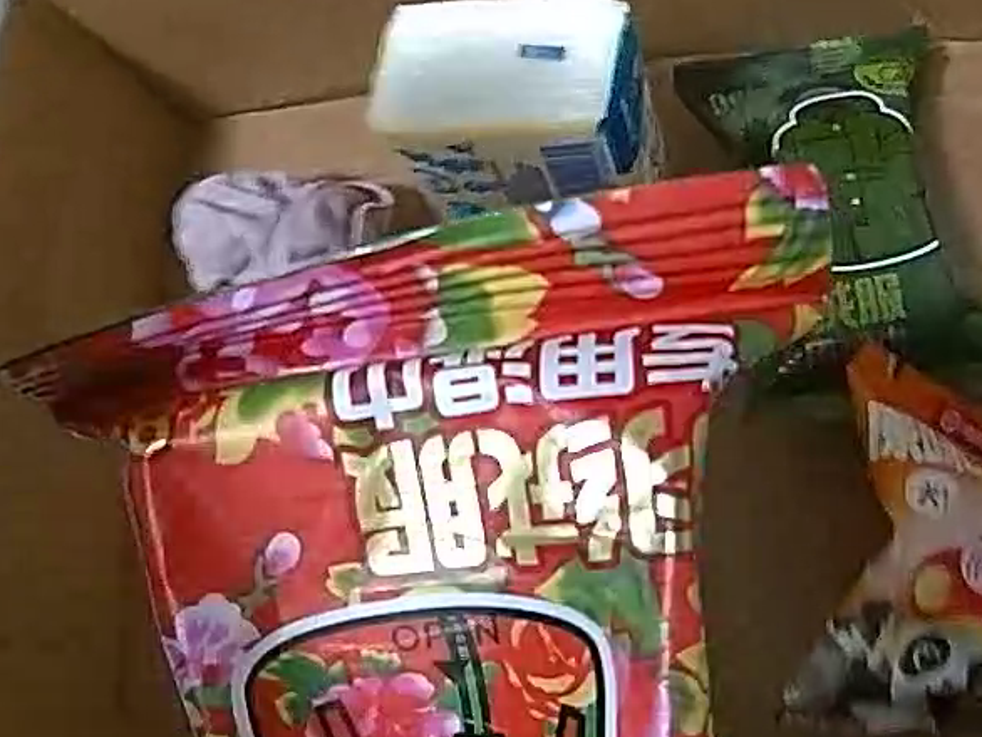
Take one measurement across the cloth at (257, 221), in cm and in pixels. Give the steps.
Real size ≈ 7.1 cm
Opposite edges: (173, 242), (388, 190)
Size in the image = sqrt((388 - 173)^2 + (242 - 190)^2) = 221 px
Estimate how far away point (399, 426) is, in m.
0.09
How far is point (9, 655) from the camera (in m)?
0.29
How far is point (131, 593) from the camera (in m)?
0.34
